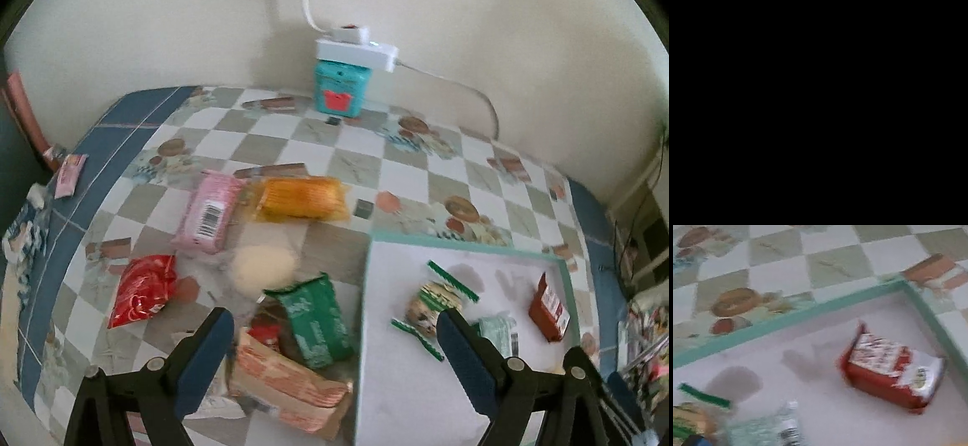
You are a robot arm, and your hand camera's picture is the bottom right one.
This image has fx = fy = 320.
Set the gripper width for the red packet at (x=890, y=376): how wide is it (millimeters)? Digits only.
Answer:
43
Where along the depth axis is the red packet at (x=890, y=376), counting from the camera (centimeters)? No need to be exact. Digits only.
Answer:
22
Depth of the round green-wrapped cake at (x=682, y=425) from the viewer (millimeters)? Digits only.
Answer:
215
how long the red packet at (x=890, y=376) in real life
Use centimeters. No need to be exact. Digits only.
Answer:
7
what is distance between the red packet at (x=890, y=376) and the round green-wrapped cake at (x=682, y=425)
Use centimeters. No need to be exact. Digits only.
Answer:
16
